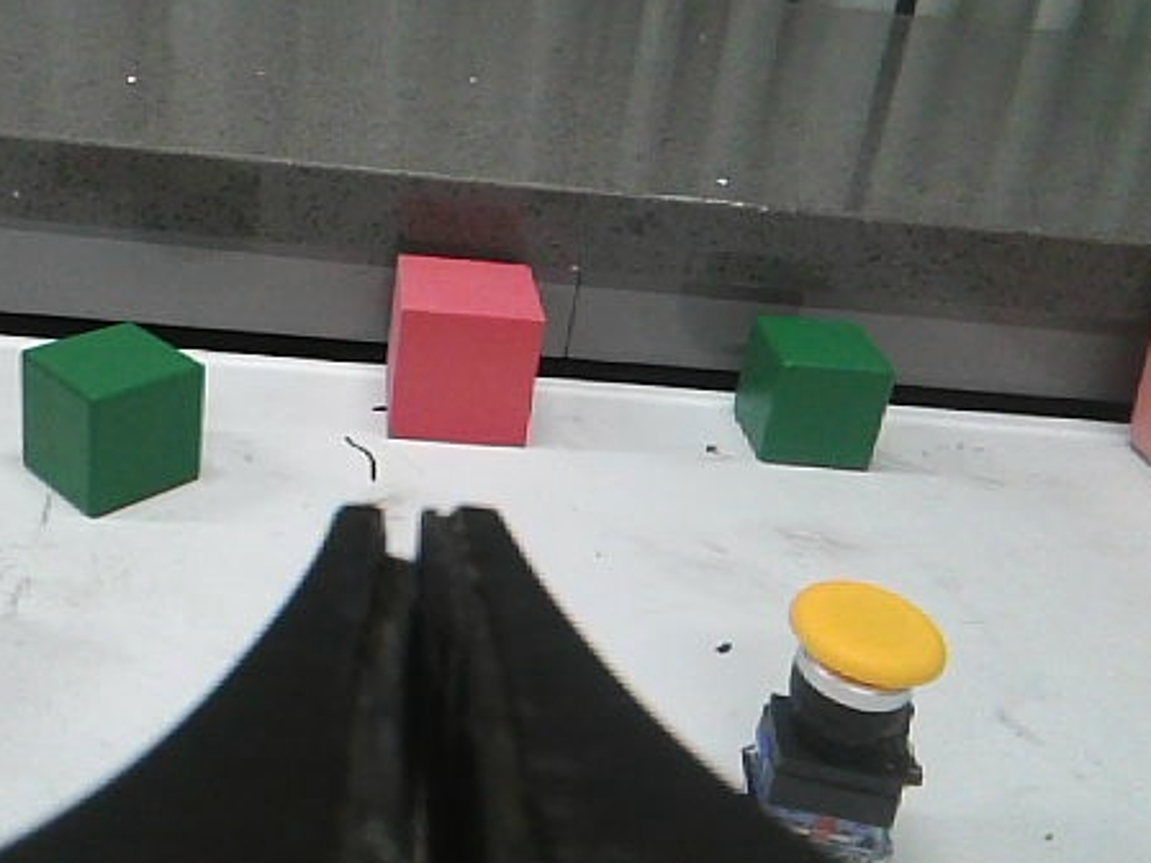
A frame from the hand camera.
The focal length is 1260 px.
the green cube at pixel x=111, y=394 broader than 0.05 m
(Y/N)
Y
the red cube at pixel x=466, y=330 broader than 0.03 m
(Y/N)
Y
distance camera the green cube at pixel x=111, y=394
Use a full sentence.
Seen from the camera, the green cube at pixel x=111, y=394 lies at a depth of 44.0 cm.
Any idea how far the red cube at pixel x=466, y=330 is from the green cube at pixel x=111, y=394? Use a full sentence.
The distance of the red cube at pixel x=466, y=330 from the green cube at pixel x=111, y=394 is about 14.4 cm.
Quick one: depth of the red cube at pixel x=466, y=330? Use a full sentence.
The red cube at pixel x=466, y=330 is at a depth of 50.7 cm.
